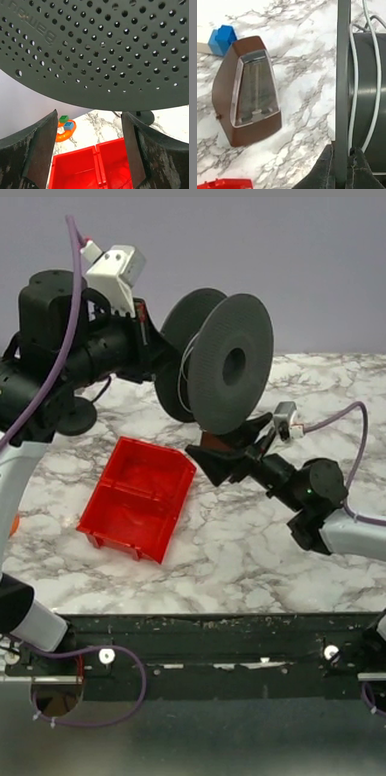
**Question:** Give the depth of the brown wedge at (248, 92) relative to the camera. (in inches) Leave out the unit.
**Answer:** 19.6

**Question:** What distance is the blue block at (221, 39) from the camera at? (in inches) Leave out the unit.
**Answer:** 24.2

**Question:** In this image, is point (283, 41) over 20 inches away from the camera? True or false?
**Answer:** true

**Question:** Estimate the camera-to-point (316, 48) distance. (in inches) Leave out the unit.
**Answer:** 28.2

